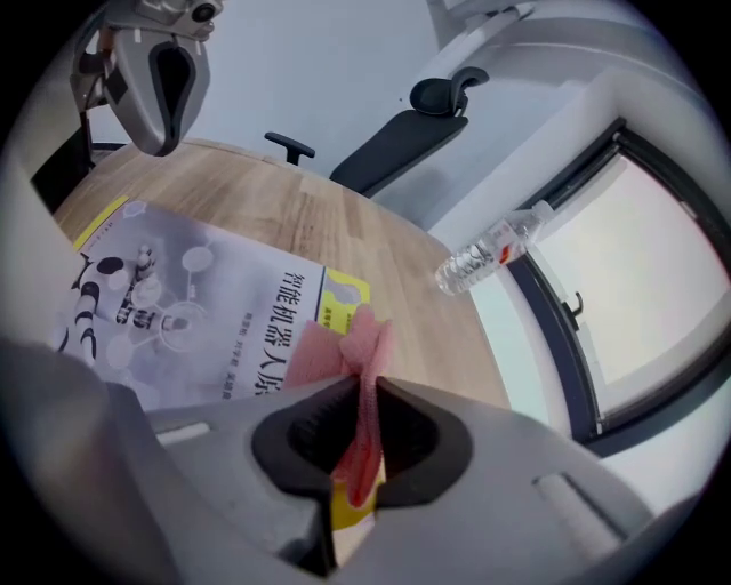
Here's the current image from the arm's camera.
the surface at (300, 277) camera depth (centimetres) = 13.1
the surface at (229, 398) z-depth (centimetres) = 6.5
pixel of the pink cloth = (352, 338)
